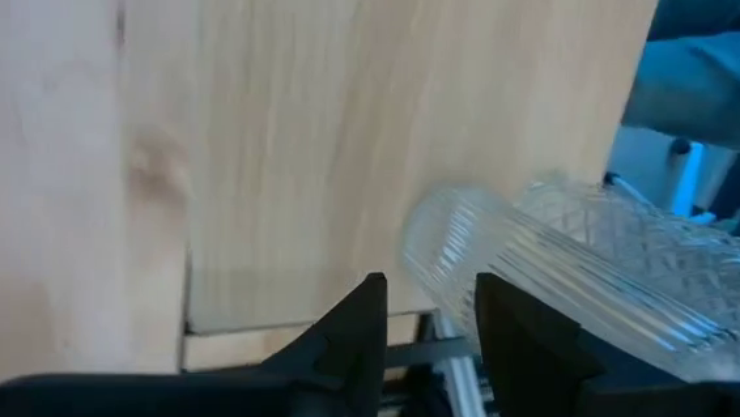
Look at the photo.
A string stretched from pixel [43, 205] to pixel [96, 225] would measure 0.029 m.
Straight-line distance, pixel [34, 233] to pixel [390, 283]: 0.229 m.
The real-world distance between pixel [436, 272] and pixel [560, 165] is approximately 0.088 m.
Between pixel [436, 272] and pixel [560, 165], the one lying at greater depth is pixel [560, 165].
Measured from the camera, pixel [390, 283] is 0.189 m away.
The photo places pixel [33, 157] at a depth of 0.253 m.
